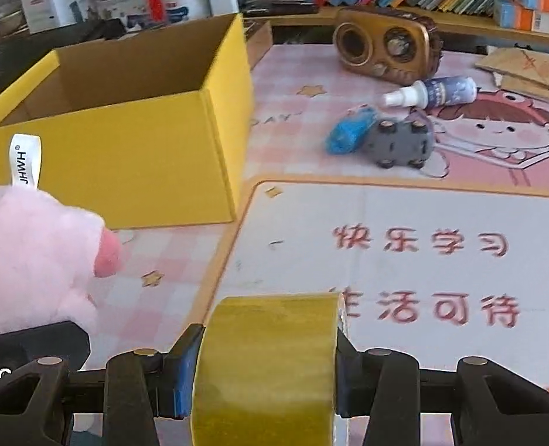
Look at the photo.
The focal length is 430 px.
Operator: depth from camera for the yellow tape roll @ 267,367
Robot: 10.1 centimetres
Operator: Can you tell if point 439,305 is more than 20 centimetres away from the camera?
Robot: Yes
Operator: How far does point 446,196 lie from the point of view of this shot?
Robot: 35.9 centimetres
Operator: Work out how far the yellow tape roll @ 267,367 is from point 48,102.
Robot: 47.8 centimetres
